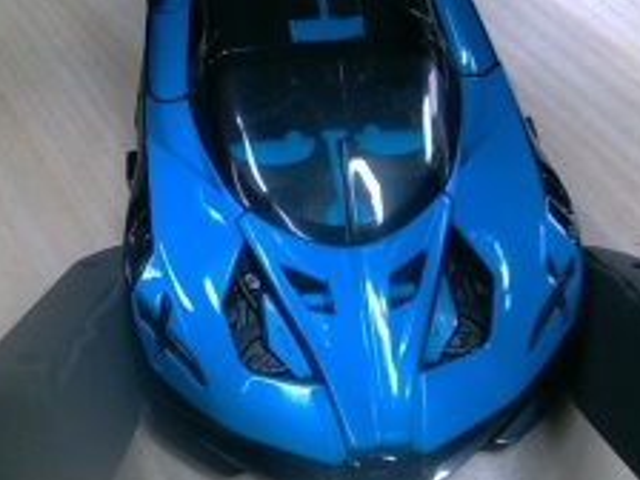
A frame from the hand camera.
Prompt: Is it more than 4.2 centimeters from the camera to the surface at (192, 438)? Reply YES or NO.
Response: YES

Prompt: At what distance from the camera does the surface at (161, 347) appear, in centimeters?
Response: 7.6

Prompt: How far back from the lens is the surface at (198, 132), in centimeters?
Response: 9.7

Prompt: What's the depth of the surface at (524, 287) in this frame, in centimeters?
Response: 8.7

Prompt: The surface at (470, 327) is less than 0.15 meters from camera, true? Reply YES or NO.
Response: YES

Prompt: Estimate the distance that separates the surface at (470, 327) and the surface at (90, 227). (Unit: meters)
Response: 0.073

